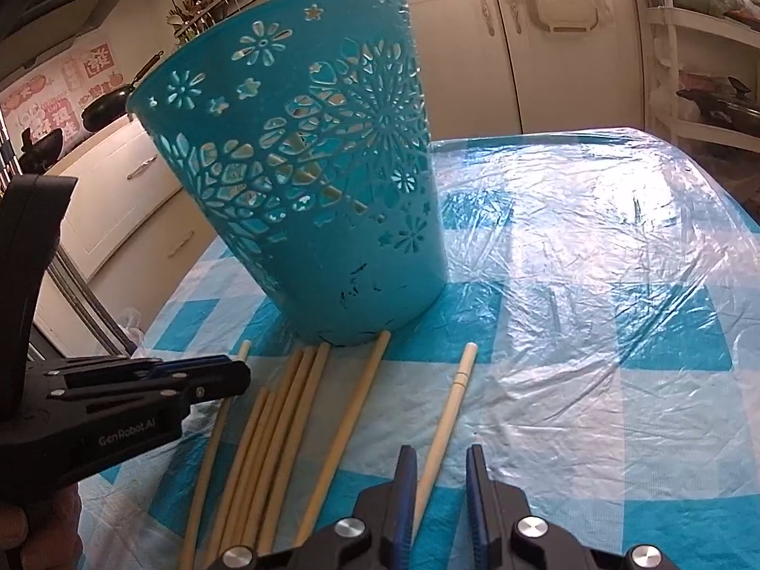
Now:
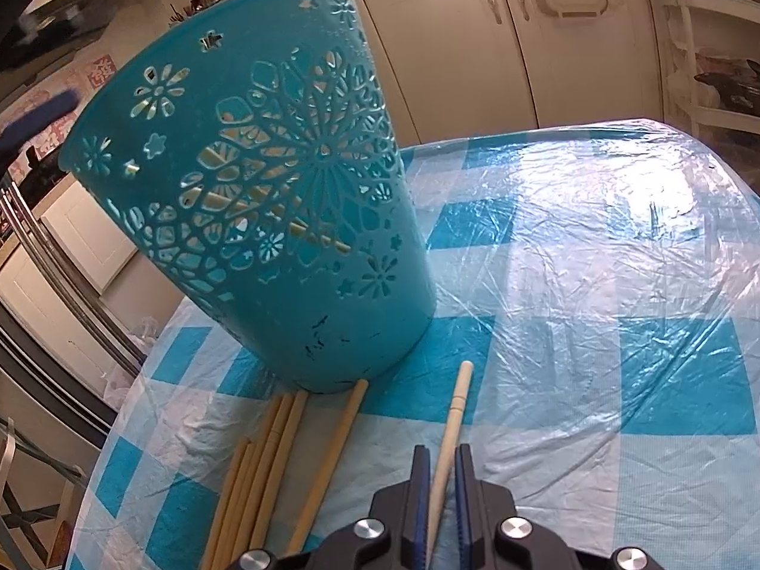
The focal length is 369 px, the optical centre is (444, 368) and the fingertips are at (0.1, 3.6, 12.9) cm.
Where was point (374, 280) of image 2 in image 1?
[407, 237]
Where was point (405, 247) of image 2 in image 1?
[432, 214]
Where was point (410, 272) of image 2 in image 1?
[433, 237]
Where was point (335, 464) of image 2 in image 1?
[362, 403]
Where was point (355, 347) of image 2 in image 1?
[384, 297]
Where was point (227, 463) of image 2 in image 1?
[246, 414]
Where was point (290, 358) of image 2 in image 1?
[323, 305]
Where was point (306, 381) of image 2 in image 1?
[331, 332]
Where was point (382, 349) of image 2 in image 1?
[407, 301]
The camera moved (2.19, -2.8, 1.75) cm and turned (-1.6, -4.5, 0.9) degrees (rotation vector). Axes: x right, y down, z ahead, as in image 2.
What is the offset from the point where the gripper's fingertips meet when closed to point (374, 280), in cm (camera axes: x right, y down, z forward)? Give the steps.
Same point in image 1: (407, 237)
Lens distortion: small
Corrected for the turn = (407, 237) rotated by (1.6, 4.5, -0.9) degrees = (434, 226)
Shift in x = 434 - 374 = 60 px
Pixels from centre = 434 - 444 = -10 px
Depth = (focal length * move right - pixels from centre * move ahead) / shift = (369 * 2.19 - (-10) * 1.75) / 60 = (808.11 - (-17.5)) / 60 = 825.61 / 60 = 13.8 cm
Right of the camera = (x - centre x) * depth / focal length = (374 - 444) * 13.8 / 369 = -2.6 cm
Down from the camera = (y - centre y) * depth / focal length = (280 - 368) * 13.8 / 369 = -3.3 cm
Offset = (right, down, depth) - fingertips = (-2.6, -3.3, 13.8) - (0.1, 3.6, 12.9) = (-2.7, -6.9, 0.9) cm
Between the fingers? no
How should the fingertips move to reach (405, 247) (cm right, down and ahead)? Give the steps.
Same point in image 1: (432, 214)
Lens distortion: small
Corrected for the turn = (432, 214) rotated by (1.6, 4.5, -0.9) degrees = (458, 202)
Shift in x = 458 - 405 = 53 px
Pixels from centre = 458 - 444 = 14 px
Depth = (focal length * move right - pixels from centre * move ahead) / shift = (369 * 2.19 - 14 * 1.75) / 53 = (808.11 - 24.5) / 53 = 783.61 / 53 = 14.8 cm
Right of the camera: about -1.6 cm
Down from the camera: about -5.0 cm
Offset = (right, down, depth) - fingertips = (-1.6, -5.0, 14.8) - (0.1, 3.6, 12.9) = (-1.7, -8.6, 1.9) cm
Between the fingers? no
